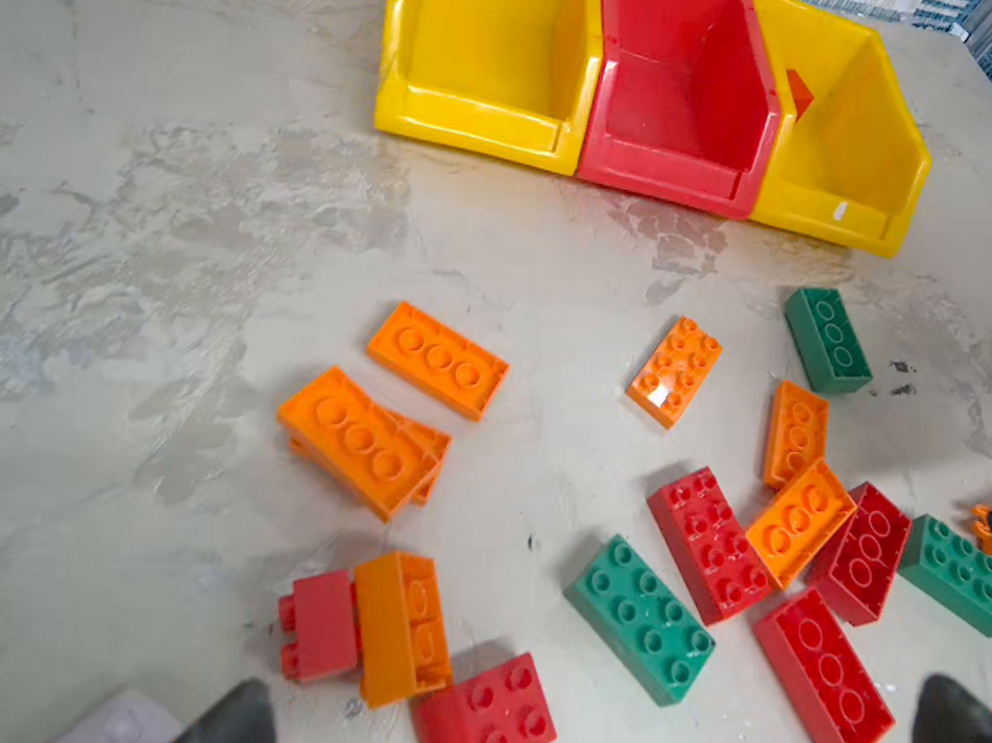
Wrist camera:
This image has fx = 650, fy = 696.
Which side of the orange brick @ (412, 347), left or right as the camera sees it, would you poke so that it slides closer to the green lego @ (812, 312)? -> left
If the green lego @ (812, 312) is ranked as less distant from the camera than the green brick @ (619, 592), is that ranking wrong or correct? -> wrong
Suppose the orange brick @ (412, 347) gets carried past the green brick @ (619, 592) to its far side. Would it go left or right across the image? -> right
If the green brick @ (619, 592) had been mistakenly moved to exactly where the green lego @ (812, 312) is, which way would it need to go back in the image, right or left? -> left
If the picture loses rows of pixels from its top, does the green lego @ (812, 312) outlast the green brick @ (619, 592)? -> no
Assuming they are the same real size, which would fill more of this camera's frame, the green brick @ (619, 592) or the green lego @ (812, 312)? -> the green brick
